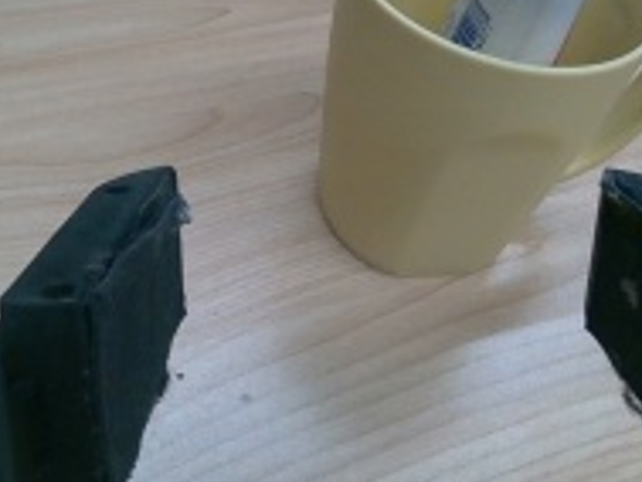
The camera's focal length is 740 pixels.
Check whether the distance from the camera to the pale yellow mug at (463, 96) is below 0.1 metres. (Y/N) N.
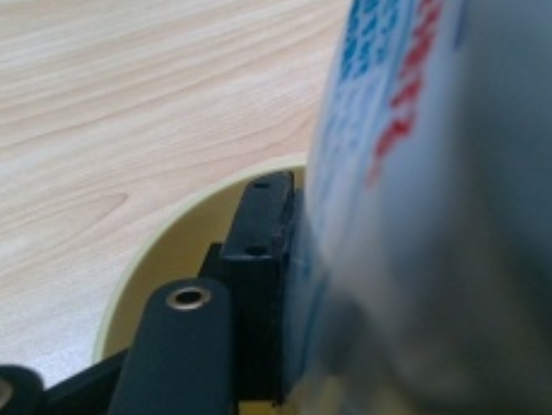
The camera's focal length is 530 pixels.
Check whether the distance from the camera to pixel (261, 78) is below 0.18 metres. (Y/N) N.
